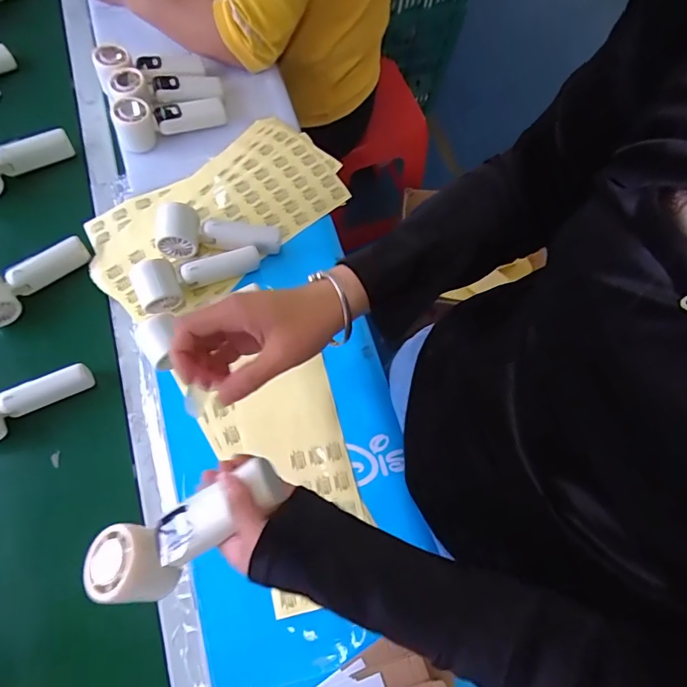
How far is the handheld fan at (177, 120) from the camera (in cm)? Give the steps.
Edge pixels: (112, 124), (226, 124)
True size ≈ 17.5 cm
Apparent size = 226 − 112 = 114 px
Focal length ≈ 460 px
Depth = focal length × true size / apparent size = 460 × 17.5 / 114 = 70.6 cm
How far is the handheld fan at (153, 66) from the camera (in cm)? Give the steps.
Edge pixels: (99, 81), (203, 60)
True size ≈ 16.7 cm
Apparent size = √((203 − 99)² + (81 − 60)²) = 106 px
Depth = focal length × true size / apparent size = 460 × 16.7 / 106 = 72.5 cm
